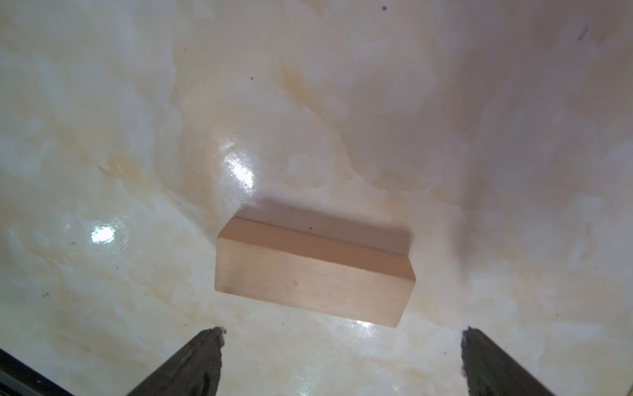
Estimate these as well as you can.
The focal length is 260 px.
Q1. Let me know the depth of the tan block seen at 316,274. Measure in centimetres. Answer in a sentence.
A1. The tan block seen at 316,274 lies at roughly 9.5 centimeters from the camera.

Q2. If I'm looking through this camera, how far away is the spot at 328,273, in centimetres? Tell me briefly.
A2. The spot at 328,273 is at a depth of 9.5 centimeters.

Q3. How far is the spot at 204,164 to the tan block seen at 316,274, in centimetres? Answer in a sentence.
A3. The real-world distance between the spot at 204,164 and the tan block seen at 316,274 is approximately 5.6 centimeters.

